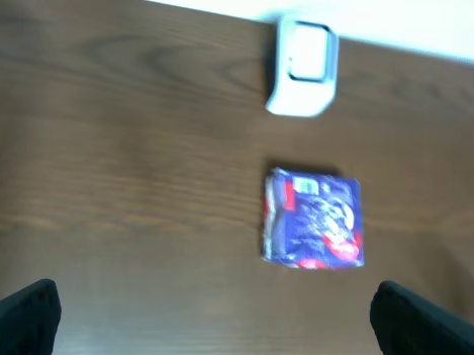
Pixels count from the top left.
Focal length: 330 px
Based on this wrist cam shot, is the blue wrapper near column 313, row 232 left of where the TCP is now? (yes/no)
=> No
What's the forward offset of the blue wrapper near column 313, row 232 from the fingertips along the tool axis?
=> Approx. 281 millimeters.
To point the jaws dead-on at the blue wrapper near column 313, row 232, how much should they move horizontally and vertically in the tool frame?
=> Right 129 millimeters, down 171 millimeters.
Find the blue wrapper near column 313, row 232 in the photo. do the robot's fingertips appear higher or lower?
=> Lower.
